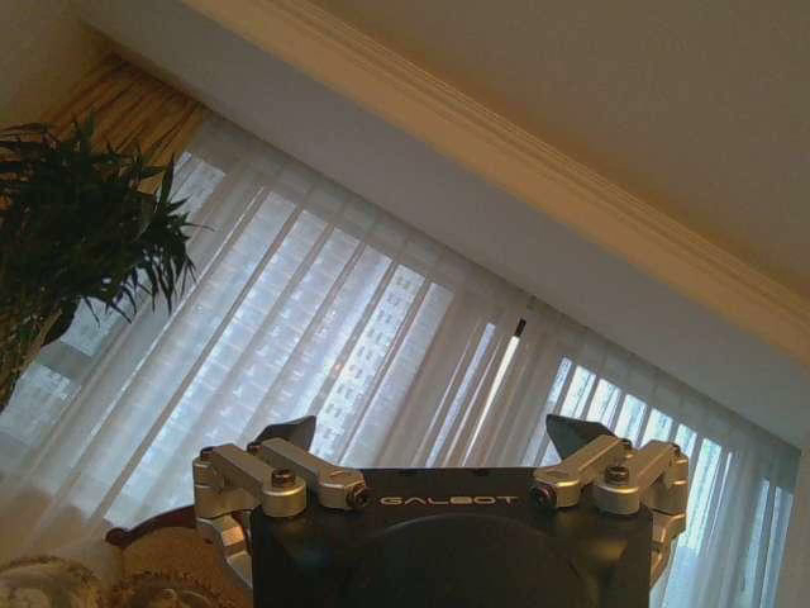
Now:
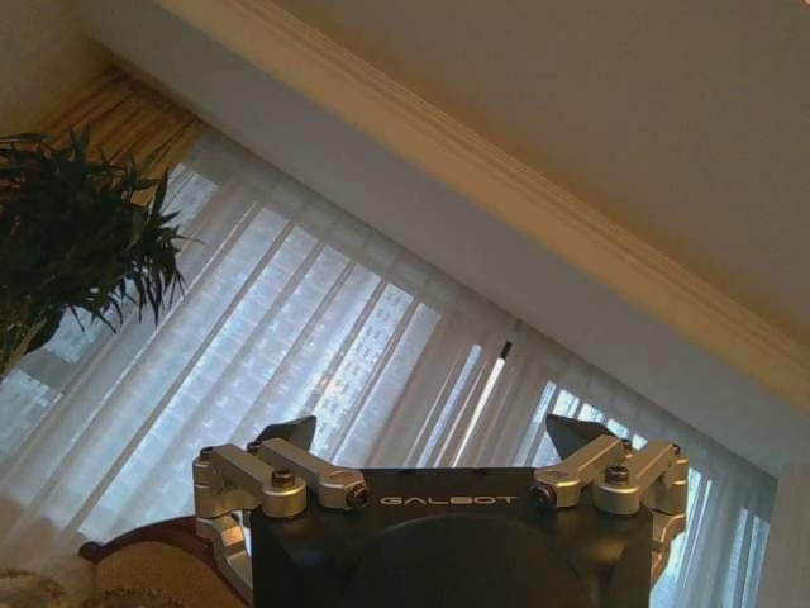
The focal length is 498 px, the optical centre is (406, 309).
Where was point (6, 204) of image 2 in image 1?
[15, 197]
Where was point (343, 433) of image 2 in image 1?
[359, 417]
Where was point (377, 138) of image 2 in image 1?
[383, 115]
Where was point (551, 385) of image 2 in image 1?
[566, 362]
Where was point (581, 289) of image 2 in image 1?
[596, 262]
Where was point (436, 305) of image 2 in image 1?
[448, 285]
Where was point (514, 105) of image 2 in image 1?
[523, 75]
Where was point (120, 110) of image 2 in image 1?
[123, 99]
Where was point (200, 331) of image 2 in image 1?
[212, 320]
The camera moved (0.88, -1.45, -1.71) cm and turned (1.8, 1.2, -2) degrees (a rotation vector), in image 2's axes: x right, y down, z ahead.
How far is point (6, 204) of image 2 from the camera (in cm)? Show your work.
Same point in image 1: (15, 197)
Lens distortion: small
Without the rotation = (15, 197) rotated by (-1.8, -1.2, 2) degrees = (5, 198)
Shift in y = 198 - 204 = -6 px, too small to triangulate
Depth by eye: about 145.0 cm
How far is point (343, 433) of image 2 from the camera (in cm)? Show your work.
Same point in image 1: (359, 417)
Lens distortion: small
Without the rotation = (359, 417) rotated by (-1.8, -1.2, 2) degrees = (344, 432)
Shift in x = 344 - 343 = 1 px, too small to triangulate
Depth by eye: about 232.6 cm
